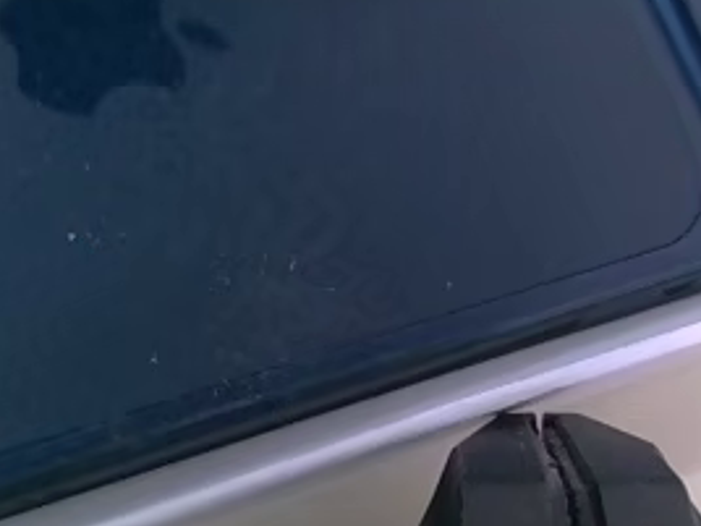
(1) How much distance separates the camera from the spot at x=503, y=310 in cm? Number only.
Solution: 9.6
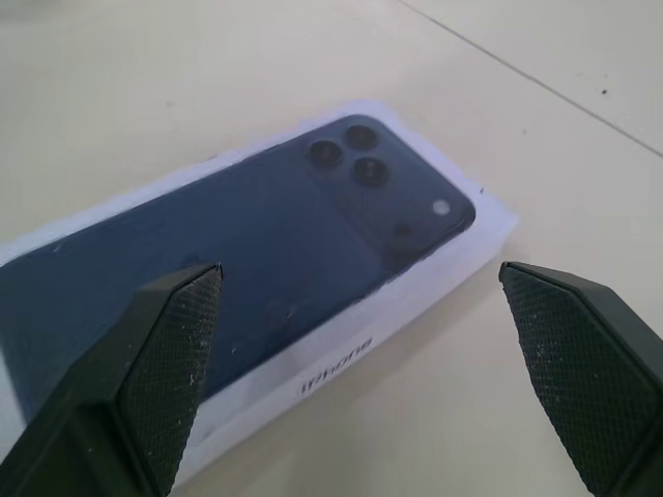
(2) How much distance separates the camera from the spot at x=405, y=253 in cm? Number only.
Solution: 14.5
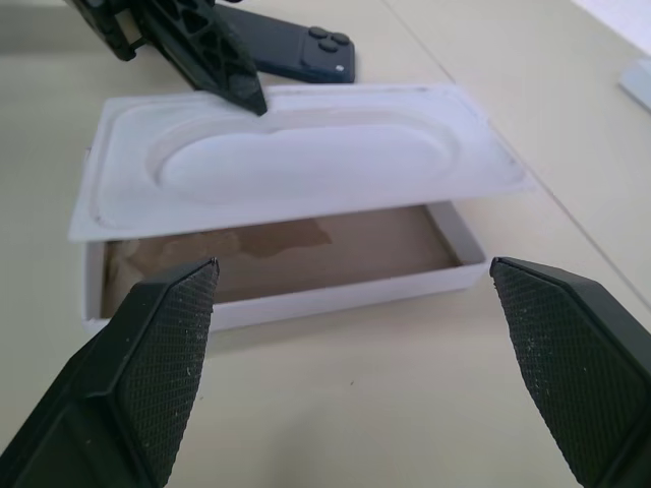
(3) How much distance separates the camera from the spot at x=536, y=326 in cm? Number only.
Solution: 8.2
